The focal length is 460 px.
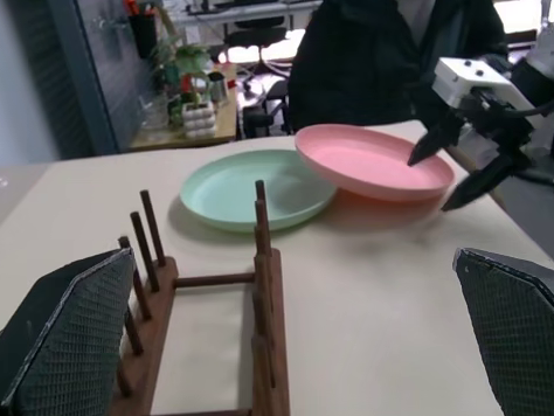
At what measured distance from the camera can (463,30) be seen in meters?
0.978

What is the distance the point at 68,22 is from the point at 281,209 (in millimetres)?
752

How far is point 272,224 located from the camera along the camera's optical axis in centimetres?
47.9

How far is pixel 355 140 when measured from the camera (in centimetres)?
62.3

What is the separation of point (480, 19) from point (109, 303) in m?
1.098

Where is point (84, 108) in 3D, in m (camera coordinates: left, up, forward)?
(0.450, 0.234, 1.057)

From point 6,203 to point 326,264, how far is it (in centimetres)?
45.6

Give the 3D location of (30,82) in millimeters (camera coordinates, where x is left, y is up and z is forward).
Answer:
(582, 298, 1060)

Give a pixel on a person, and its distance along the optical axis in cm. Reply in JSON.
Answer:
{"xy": [392, 22], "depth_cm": 95.5}

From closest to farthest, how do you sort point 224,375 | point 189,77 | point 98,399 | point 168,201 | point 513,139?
point 98,399 < point 224,375 < point 513,139 < point 168,201 < point 189,77

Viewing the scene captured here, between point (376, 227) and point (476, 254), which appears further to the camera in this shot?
point (376, 227)

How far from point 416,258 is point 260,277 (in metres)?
0.172

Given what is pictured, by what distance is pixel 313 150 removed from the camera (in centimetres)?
57.6

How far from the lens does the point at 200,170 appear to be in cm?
60.6

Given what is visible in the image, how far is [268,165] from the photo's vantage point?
0.631 meters

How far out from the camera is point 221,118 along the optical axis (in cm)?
132.0

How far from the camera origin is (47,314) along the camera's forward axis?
0.067 metres

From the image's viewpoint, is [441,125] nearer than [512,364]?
No
